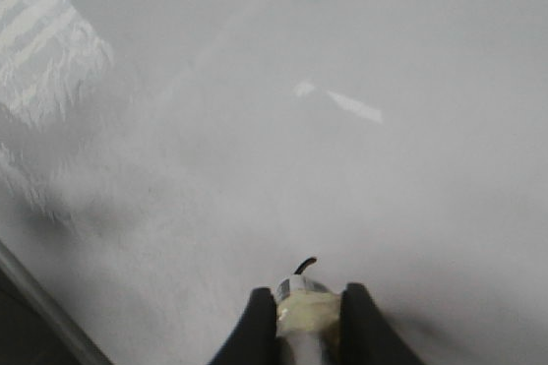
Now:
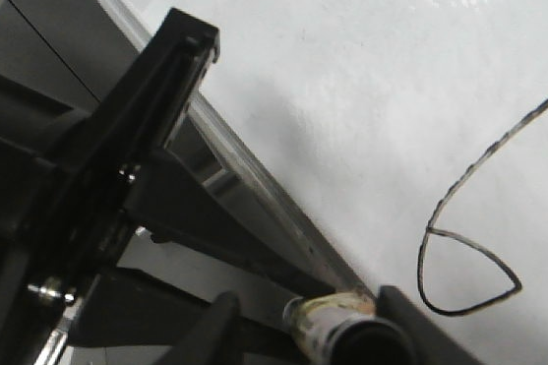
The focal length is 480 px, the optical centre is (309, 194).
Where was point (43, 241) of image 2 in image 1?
out of view
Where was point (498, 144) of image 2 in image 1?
hidden
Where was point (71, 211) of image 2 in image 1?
out of view
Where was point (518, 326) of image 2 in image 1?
out of view
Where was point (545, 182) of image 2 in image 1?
hidden
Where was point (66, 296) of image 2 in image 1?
out of view
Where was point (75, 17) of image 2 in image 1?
out of view
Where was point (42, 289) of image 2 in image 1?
out of view
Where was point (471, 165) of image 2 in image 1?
hidden
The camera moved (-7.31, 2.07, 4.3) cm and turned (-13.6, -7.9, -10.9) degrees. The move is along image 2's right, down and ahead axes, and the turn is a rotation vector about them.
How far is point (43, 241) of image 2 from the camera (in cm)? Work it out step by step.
Match in image 1: out of view, so can't triangulate
Depth by eye ≈ 13.6 cm
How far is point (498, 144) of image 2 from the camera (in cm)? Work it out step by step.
Match in image 1: hidden, so can't triangulate
Depth by eye ≈ 18.6 cm
